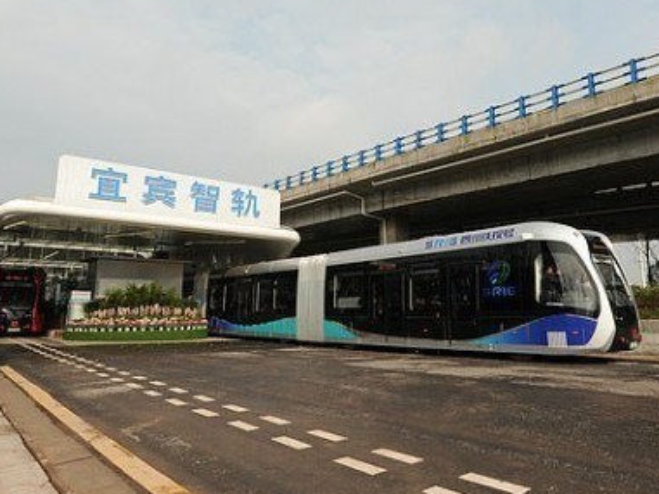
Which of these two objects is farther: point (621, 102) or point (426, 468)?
point (621, 102)

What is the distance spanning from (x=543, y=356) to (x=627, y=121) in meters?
8.28

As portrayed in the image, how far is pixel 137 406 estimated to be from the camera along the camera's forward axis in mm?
8984

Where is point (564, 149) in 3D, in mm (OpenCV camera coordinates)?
(8949, -3709, 20156)

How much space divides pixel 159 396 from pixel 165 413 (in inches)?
65.2

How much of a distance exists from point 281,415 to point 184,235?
68.1 feet

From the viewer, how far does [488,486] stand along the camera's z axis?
4.60 m

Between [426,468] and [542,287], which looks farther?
[542,287]

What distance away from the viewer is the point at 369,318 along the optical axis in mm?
18858

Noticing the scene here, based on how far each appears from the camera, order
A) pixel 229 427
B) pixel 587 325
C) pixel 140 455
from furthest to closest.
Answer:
pixel 587 325 → pixel 229 427 → pixel 140 455

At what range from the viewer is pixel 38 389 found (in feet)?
35.3

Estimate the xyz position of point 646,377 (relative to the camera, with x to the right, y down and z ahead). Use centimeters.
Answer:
(630, 260, 1068)

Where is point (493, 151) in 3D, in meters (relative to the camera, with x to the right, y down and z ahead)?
(6.73, -3.92, 21.91)

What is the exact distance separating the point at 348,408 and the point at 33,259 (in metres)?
43.4

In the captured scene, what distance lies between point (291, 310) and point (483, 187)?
382 inches

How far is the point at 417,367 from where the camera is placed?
13.4 m

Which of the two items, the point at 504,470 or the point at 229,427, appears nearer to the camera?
the point at 504,470

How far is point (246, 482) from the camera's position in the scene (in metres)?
5.03

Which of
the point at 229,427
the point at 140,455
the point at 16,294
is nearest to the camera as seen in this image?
the point at 140,455

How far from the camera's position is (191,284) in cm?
4641

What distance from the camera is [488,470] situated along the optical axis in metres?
5.02

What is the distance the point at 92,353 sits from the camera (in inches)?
743

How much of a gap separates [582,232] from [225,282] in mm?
18280
